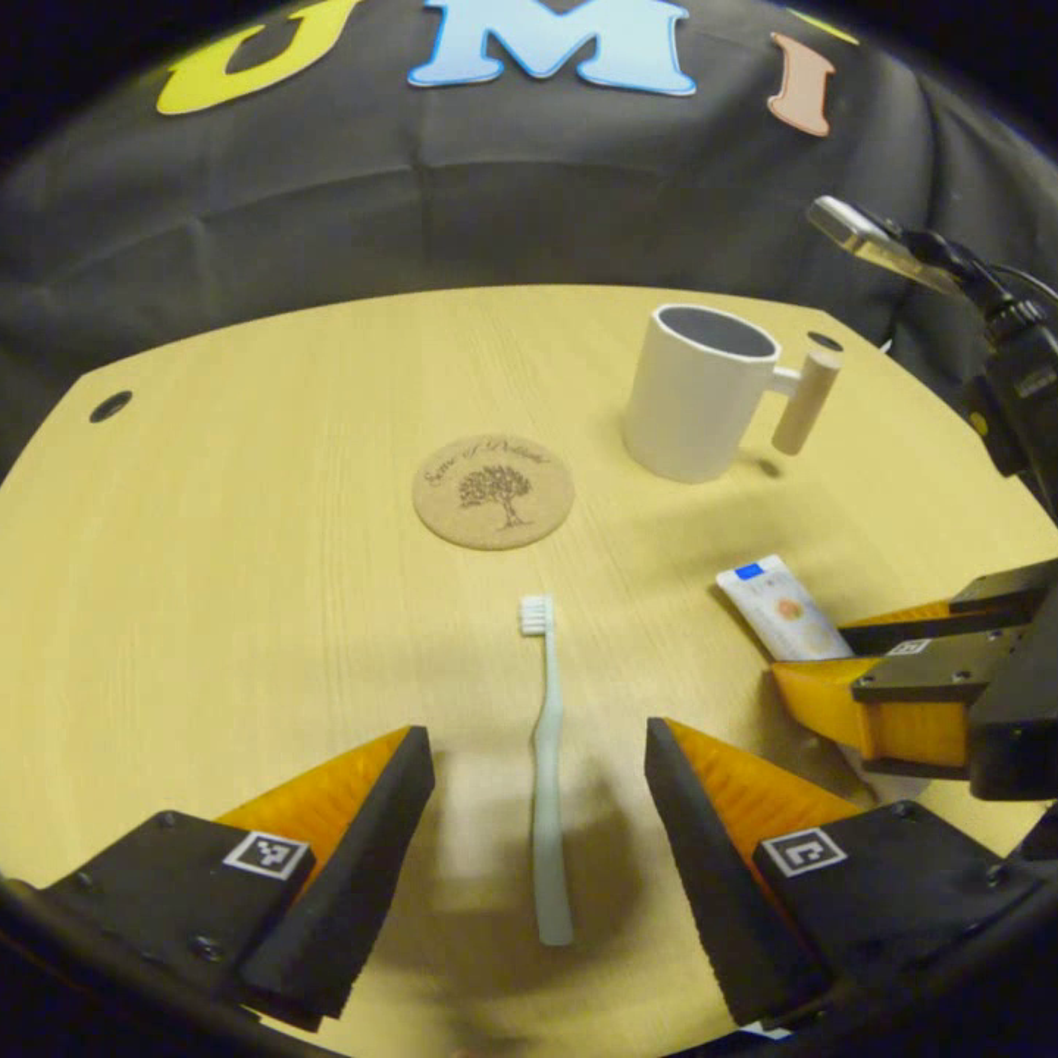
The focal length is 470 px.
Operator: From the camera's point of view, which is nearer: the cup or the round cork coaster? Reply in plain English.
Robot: For the cup versus the round cork coaster, closer to the camera is the cup.
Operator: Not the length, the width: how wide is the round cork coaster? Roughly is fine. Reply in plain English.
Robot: The round cork coaster is roughly 100 mm across.
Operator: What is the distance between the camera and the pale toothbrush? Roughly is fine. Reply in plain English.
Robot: In this image, the depth of the pale toothbrush is roughly 230 mm.
